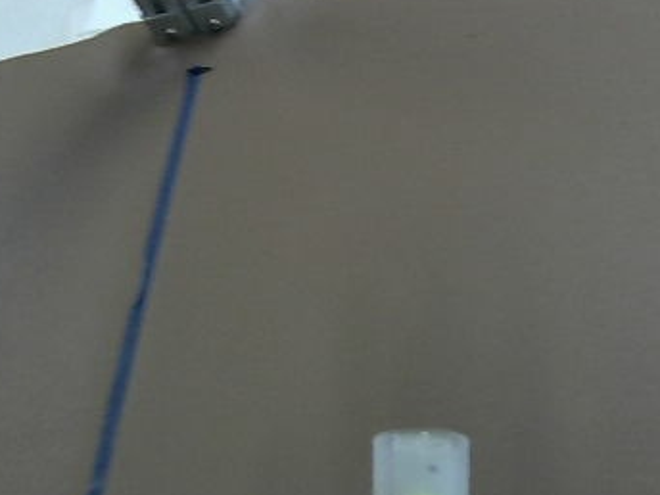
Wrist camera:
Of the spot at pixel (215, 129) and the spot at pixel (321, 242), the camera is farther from the spot at pixel (215, 129).
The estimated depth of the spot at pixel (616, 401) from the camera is 36 centimeters.
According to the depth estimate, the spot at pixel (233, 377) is 44 centimeters from the camera.
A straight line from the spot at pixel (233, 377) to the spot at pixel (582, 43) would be 26 centimeters long.
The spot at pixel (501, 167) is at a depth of 45 centimeters.
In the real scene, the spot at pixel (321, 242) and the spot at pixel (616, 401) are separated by 17 centimeters, point to point.
